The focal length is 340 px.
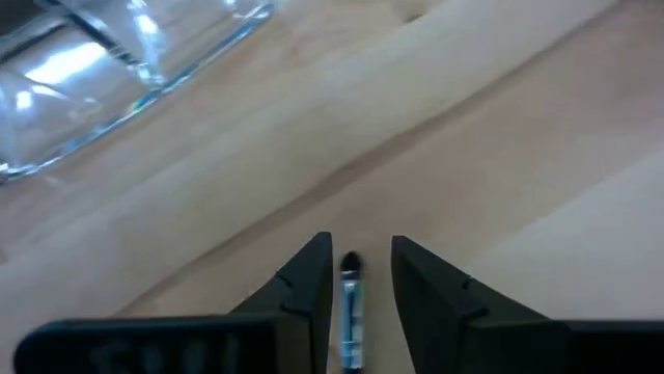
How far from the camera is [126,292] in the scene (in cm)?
12.3

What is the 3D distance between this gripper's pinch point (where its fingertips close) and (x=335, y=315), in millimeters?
26

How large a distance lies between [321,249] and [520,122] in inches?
3.37

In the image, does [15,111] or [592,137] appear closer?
[592,137]

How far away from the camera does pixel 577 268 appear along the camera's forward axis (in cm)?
10.8

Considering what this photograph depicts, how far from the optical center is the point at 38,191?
0.443 feet

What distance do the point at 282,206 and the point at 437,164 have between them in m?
0.06

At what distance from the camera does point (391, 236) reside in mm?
117

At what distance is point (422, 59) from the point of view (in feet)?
0.42

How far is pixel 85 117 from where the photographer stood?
13.5 cm

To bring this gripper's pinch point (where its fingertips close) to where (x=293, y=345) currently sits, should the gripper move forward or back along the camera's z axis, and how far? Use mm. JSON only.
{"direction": "back", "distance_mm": 62}

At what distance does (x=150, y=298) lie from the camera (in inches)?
4.80

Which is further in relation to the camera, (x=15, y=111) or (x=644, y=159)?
(x=15, y=111)

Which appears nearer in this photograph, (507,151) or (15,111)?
(507,151)

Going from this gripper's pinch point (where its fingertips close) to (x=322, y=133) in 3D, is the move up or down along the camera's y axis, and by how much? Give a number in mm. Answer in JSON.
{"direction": "up", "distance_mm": 40}

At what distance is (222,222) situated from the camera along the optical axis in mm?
124

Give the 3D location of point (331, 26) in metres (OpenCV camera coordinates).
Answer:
(-0.001, -0.066, 0.134)

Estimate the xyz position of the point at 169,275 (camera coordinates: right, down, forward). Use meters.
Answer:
(-0.061, 0.031, 0.123)

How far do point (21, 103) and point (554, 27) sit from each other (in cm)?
21.6

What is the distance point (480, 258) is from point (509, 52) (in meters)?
0.08

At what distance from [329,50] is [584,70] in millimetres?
94

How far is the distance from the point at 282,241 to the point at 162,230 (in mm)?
47

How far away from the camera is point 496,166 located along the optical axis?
0.12m

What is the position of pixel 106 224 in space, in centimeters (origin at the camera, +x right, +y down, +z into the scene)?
(-8.9, 1.4, 12.9)

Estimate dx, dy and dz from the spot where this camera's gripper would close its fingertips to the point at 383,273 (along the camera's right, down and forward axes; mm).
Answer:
(6, 9, 5)
